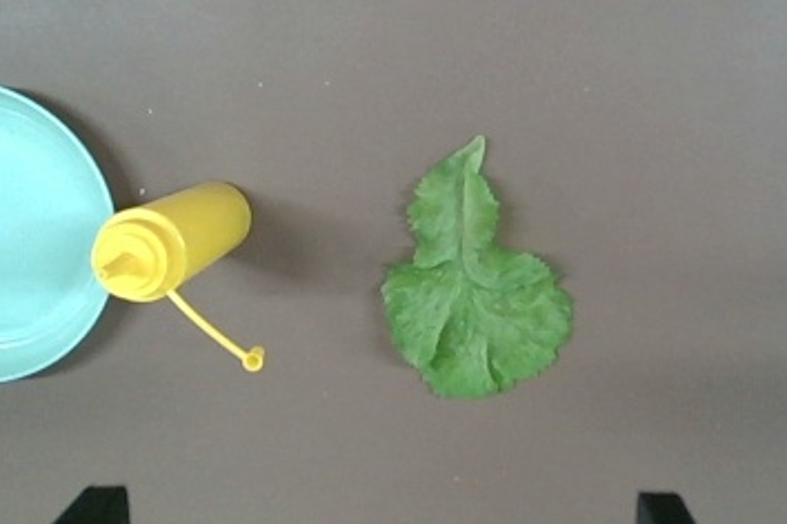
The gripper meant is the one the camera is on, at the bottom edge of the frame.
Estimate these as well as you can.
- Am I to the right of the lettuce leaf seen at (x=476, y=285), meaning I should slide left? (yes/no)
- no
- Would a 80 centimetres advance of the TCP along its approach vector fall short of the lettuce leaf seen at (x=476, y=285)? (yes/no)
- no
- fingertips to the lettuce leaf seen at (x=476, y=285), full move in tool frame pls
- 3.3 centimetres right, 4.1 centimetres down and 39.0 centimetres forward
